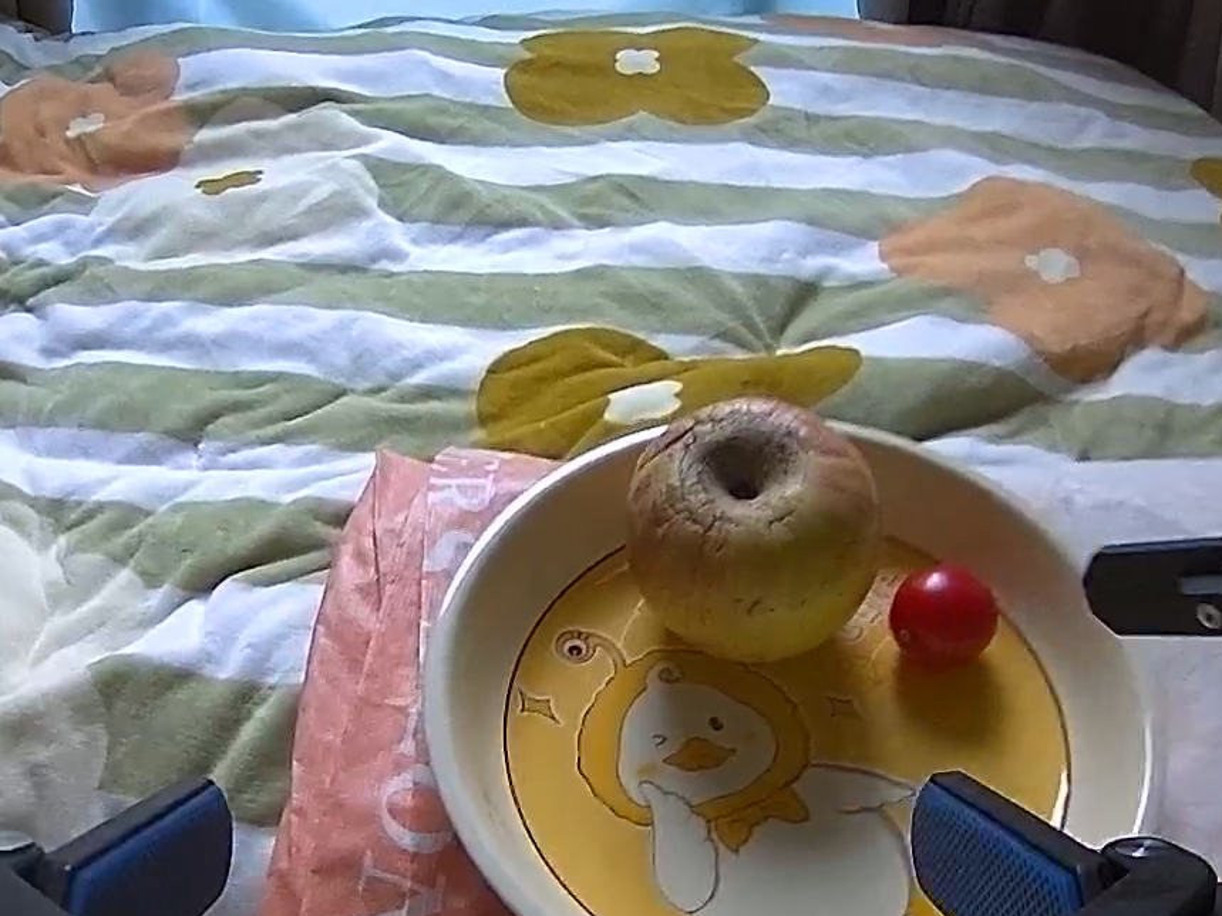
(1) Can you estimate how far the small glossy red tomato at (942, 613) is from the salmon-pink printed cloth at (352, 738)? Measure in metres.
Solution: Straight line: 0.170 m.
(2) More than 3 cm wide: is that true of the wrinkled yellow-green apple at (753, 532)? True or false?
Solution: true
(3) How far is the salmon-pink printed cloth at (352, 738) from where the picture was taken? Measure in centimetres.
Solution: Its depth is about 28.2 cm.
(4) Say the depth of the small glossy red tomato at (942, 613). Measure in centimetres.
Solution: Around 29.1 cm.
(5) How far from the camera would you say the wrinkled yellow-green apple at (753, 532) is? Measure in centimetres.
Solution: The depth is 26.6 cm.
